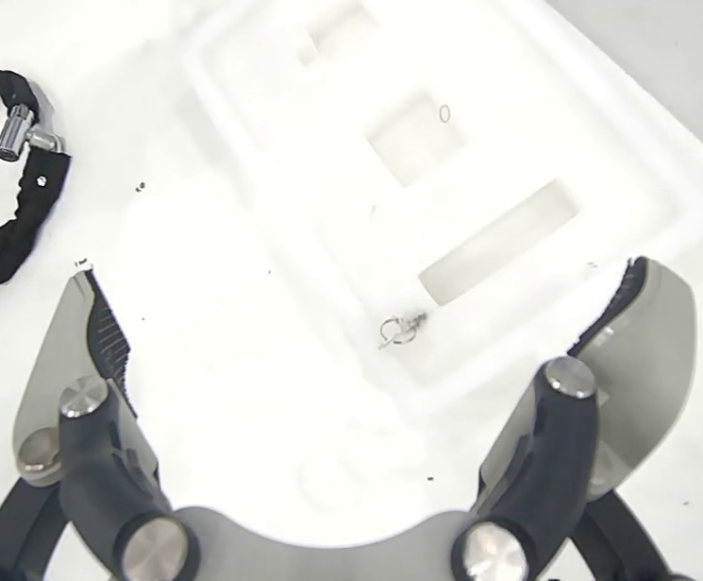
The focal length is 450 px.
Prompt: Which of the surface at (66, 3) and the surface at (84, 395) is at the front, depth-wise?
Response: surface at (84, 395)

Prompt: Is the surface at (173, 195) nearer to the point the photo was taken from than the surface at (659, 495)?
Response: Nope.

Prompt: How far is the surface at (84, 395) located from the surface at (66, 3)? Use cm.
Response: 46

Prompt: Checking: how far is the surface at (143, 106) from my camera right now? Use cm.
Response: 35

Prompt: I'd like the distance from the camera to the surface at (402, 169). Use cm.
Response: 27

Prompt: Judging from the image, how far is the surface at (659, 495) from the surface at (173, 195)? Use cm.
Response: 39

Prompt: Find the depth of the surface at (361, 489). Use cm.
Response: 31

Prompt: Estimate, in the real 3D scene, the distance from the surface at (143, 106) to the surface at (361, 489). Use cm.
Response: 34

